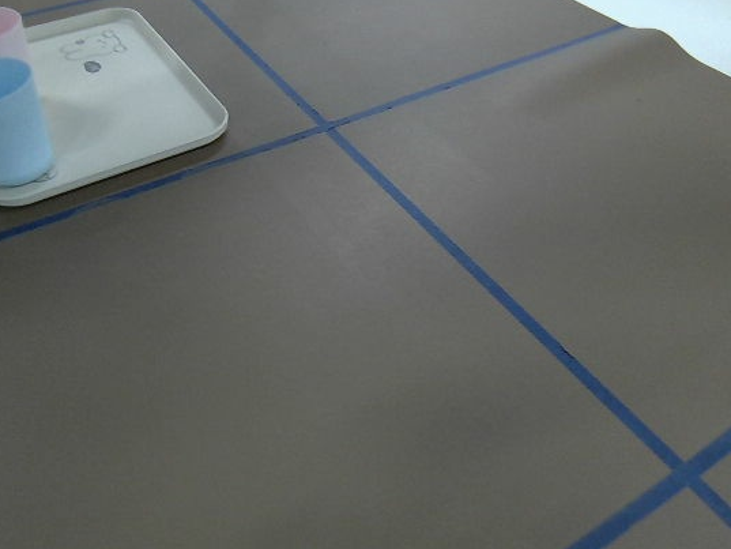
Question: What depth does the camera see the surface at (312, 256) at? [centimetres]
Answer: 47 centimetres

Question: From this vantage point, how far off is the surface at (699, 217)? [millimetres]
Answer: 504 millimetres

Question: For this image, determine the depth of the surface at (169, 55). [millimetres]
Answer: 666 millimetres

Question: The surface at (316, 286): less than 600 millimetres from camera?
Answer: Yes

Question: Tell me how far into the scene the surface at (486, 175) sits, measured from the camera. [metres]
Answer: 0.54 metres

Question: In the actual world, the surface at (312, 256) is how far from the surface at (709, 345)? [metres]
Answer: 0.27 metres

